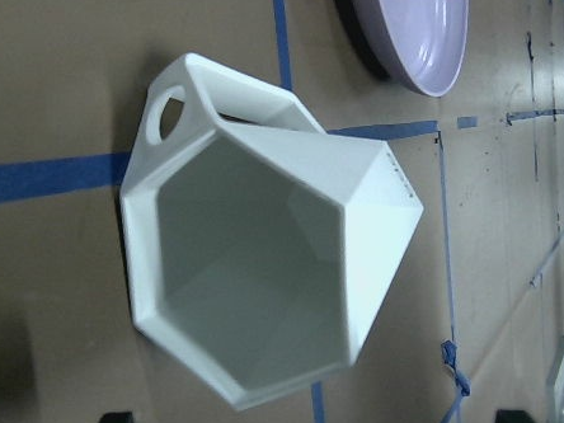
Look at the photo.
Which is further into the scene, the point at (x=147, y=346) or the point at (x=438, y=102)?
Farther: the point at (x=438, y=102)

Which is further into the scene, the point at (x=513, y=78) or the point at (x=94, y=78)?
Farther: the point at (x=513, y=78)

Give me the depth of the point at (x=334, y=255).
Somewhere near 154 mm.

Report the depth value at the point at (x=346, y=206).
Estimated at 153 mm.

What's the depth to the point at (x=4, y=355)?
I'd estimate 153 mm.

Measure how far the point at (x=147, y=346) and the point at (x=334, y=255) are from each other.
I get 80 mm.

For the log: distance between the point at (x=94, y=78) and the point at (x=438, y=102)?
Approximately 356 mm.

